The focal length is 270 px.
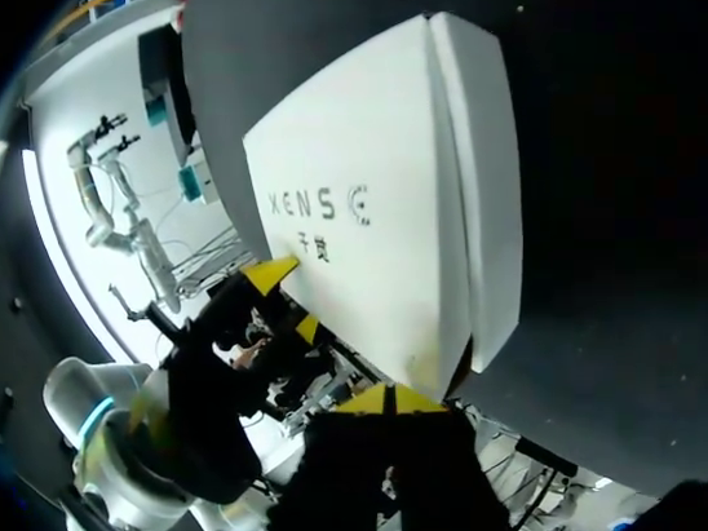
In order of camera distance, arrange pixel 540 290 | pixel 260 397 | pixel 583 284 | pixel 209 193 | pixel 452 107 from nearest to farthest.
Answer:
pixel 452 107
pixel 583 284
pixel 540 290
pixel 260 397
pixel 209 193

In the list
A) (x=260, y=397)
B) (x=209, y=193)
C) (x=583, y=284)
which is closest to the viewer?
(x=583, y=284)

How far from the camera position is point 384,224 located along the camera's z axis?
0.310 feet

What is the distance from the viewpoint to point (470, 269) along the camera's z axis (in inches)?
3.40

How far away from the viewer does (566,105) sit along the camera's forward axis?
0.060m

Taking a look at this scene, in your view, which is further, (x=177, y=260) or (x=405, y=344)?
(x=177, y=260)

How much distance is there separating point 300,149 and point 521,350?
0.166 m

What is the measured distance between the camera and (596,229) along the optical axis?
7.2 centimetres

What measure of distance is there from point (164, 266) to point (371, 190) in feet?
6.068

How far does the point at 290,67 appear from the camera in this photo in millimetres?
168

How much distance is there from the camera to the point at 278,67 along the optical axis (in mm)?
178

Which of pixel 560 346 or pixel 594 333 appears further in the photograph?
pixel 560 346

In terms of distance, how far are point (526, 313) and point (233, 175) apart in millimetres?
474

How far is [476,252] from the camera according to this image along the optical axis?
0.268ft

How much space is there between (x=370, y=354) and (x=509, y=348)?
0.085 m

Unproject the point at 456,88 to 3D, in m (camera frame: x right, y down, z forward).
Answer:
(0.026, -0.050, 0.059)

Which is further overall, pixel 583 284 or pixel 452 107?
pixel 583 284

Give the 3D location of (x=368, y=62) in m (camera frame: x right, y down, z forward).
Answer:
(0.003, -0.066, 0.070)

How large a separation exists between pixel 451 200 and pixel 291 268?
134 millimetres

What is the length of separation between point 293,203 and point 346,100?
0.261 feet

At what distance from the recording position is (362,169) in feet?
0.305

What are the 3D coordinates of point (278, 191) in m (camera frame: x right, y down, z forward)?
(-0.050, -0.048, 0.169)

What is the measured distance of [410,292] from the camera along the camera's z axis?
0.097m
